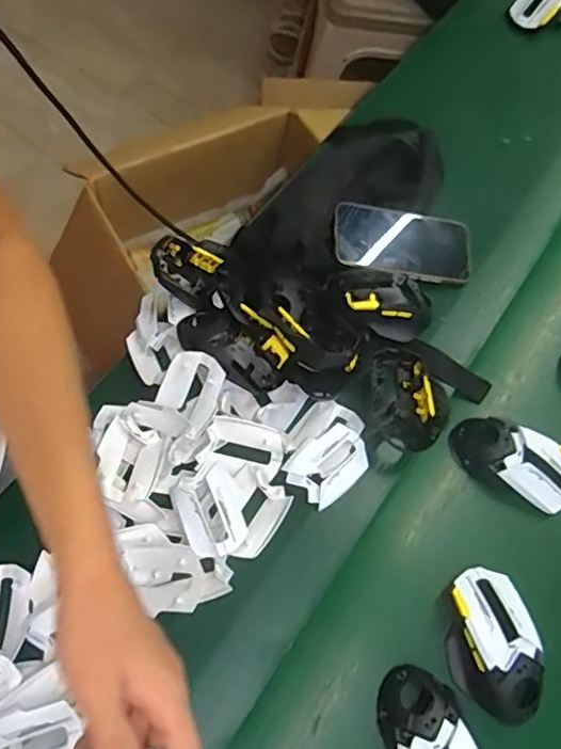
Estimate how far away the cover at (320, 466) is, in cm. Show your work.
Endpoints: (295, 487), (353, 429)
True span ≈ 7.8 cm
Span in the image = √((353 − 295)² + (487 − 429)²) = 82 px
Focal length ≈ 610 px
Distance = focal length × true span / span in the image = 610 × 7.8 / 82 = 58.0 cm
